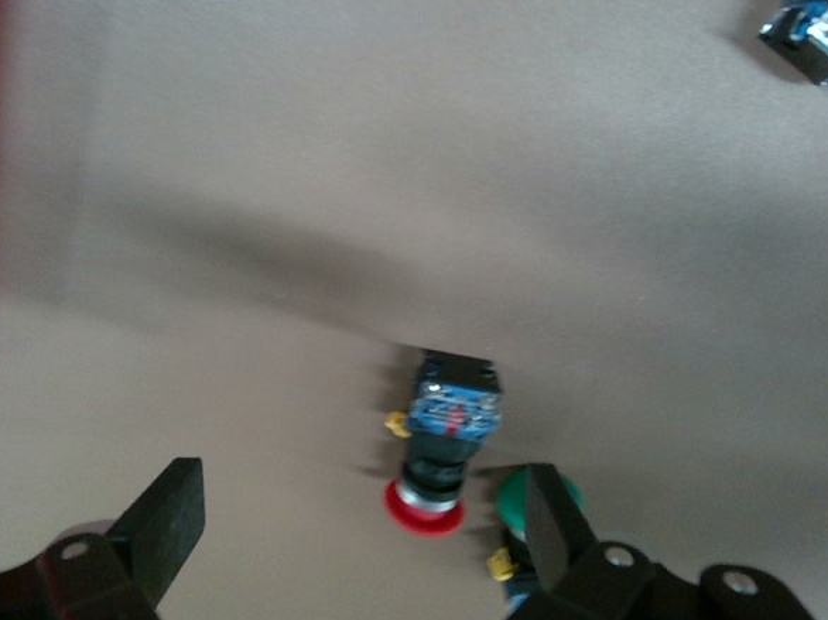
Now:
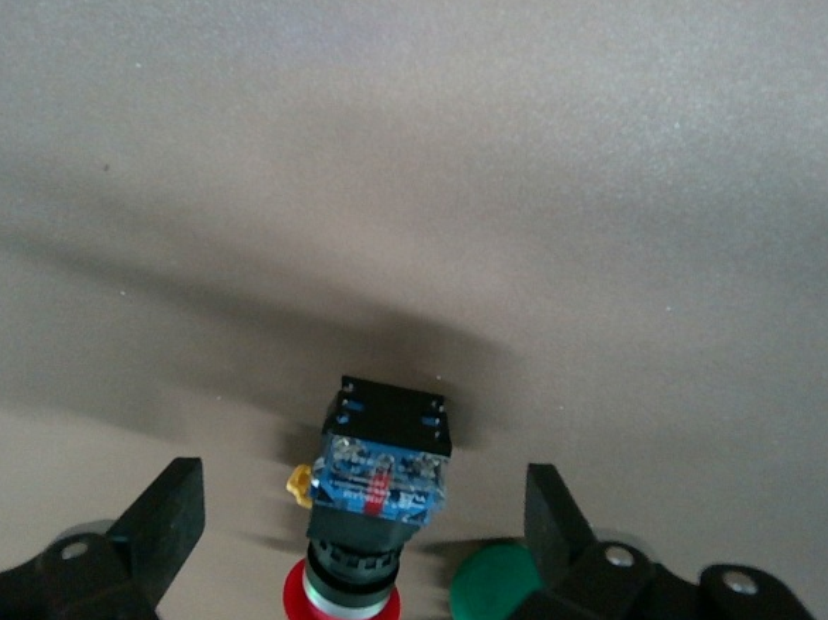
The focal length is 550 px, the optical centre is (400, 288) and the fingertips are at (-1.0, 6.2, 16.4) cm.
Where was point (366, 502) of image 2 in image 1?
[447, 427]
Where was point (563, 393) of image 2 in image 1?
[573, 357]
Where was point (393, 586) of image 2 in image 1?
[459, 494]
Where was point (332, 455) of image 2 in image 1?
[425, 397]
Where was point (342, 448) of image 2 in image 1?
[432, 391]
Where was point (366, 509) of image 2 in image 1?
[447, 432]
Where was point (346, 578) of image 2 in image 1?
[431, 482]
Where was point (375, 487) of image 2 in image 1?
[453, 417]
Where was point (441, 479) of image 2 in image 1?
[497, 410]
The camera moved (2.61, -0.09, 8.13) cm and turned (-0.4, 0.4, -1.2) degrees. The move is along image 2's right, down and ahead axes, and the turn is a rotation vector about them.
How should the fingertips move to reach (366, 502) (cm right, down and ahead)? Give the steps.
Match in image 1: (447, 427)
Lens distortion: small
Corrected for the turn = (447, 427) rotated by (0.4, -0.4, 1.2) degrees = (440, 424)
Disparity in y = 424 - 502 = -78 px
Pixels from centre = 424 - 288 = 136 px
Depth = (focal length * move down - pixels from centre * move ahead) / disparity = (550 * (-0.09) - 136 * 8.13) / (-78) = (-49.5 - 1105.68) / (-78) = -1155.18 / (-78) = 14.8 cm
Right of the camera = (x - centre x) * depth / focal length = (366 - 400) * 14.8 / 550 = -0.9 cm
Down from the camera = (y - centre y) * depth / focal length = (502 - 288) * 14.8 / 550 = 5.8 cm
From the fingertips = (right, down, depth) - fingertips = (-0.9, 5.8, 14.8) - (-1.0, 6.2, 16.4) = (0.1, -0.4, -1.6) cm
Would closing now pinch that exact spot? yes
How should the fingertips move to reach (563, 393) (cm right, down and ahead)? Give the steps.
Match in image 1: (573, 357)
Lens distortion: small
Corrected for the turn = (573, 357) rotated by (0.4, -0.4, 1.2) degrees = (567, 357)
Disparity in y = 357 - 393 = -36 px
Pixels from centre = 357 - 288 = 69 px
Depth = (focal length * move down - pixels from centre * move ahead) / disparity = (550 * (-0.09) - 69 * 8.13) / (-36) = (-49.5 - 560.97) / (-36) = -610.47 / (-36) = 17.0 cm
Right of the camera = (x - centre x) * depth / focal length = (563 - 400) * 17.0 / 550 = 5.0 cm
Down from the camera = (y - centre y) * depth / focal length = (393 - 288) * 17.0 / 550 = 3.2 cm
From the fingertips = (right, down, depth) - fingertips = (5.0, 3.2, 17.0) - (-1.0, 6.2, 16.4) = (6.0, -3.0, 0.6) cm
Would closing now pinch that exact spot? no
